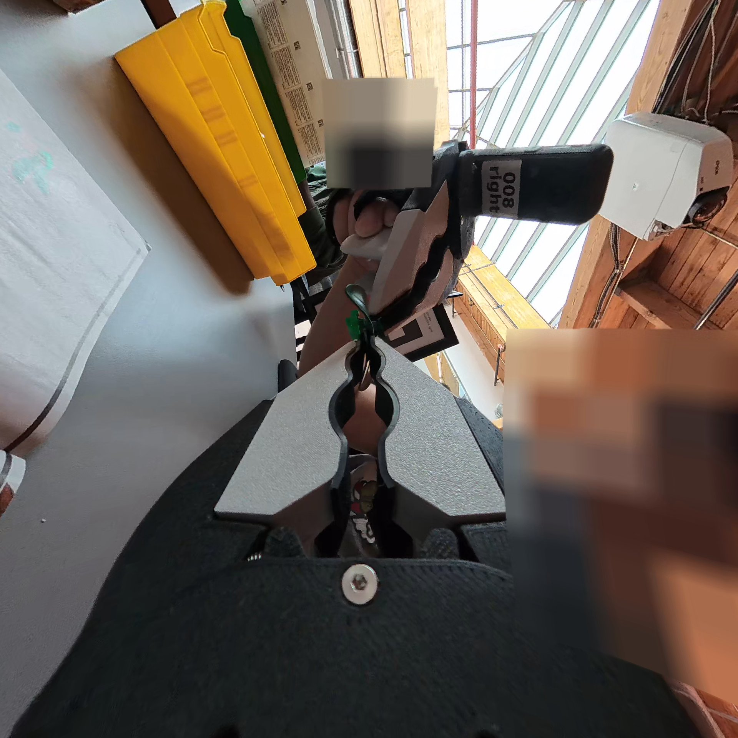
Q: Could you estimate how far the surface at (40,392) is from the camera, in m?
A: roughly 0.14 m
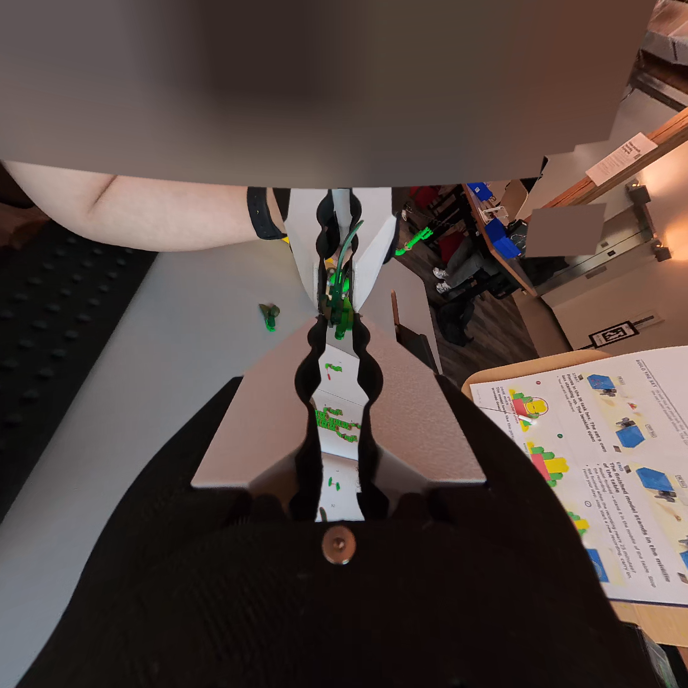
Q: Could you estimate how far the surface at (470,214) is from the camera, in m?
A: roughly 2.65 m
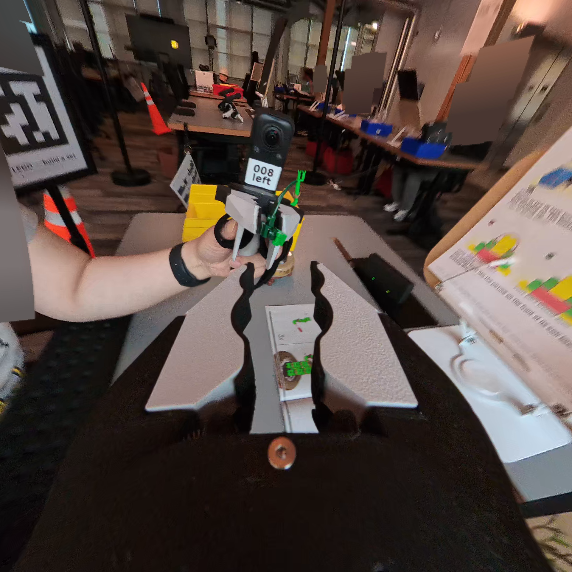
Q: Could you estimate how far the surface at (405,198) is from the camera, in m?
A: roughly 2.59 m
